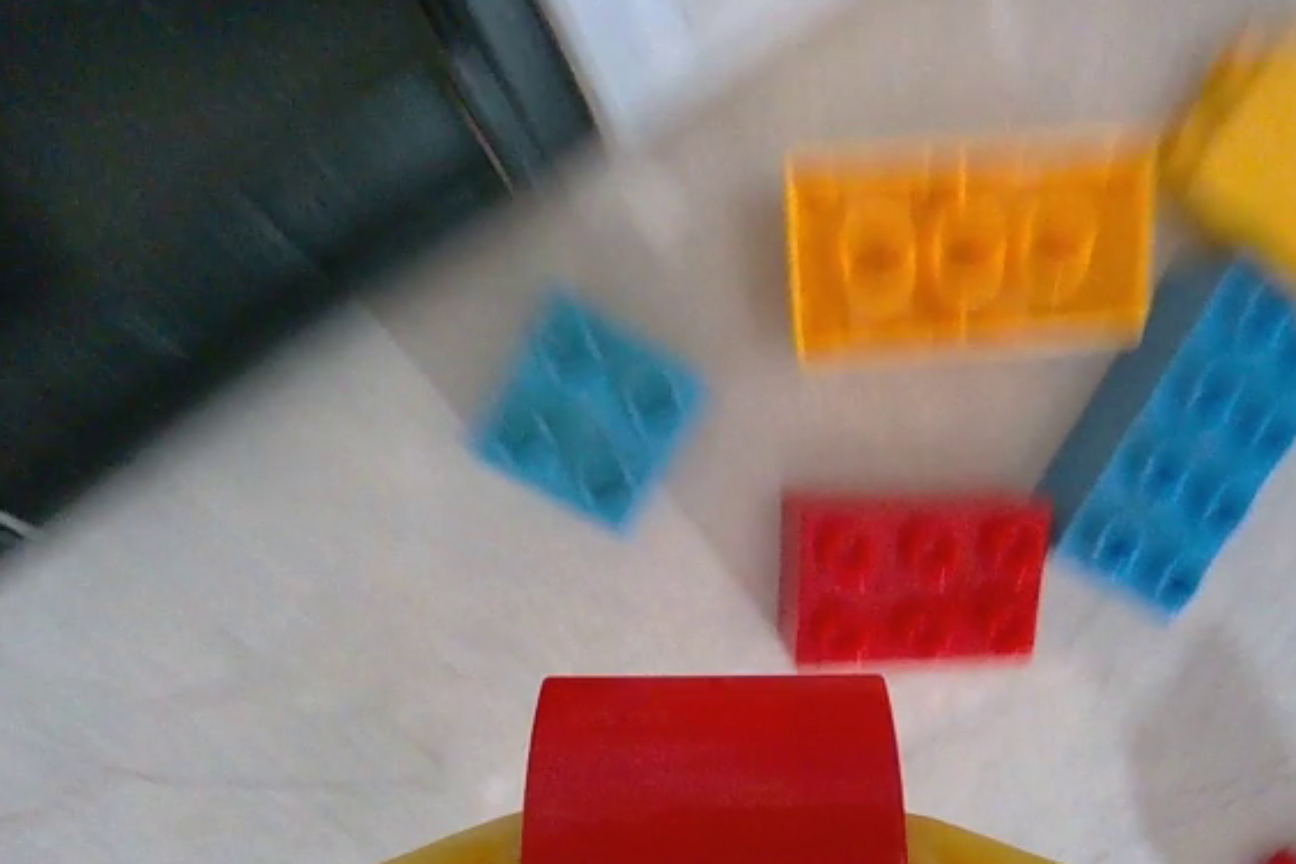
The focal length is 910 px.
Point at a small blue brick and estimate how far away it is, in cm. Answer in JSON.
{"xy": [591, 407], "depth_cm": 15.3}
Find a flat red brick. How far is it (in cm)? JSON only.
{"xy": [918, 573], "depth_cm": 16.6}
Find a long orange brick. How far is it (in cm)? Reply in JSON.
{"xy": [968, 247], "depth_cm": 15.5}
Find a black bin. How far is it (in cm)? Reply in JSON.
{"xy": [196, 201], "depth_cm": 11.9}
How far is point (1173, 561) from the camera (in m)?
0.173
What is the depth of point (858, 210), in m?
0.151
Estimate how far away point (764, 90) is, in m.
0.163
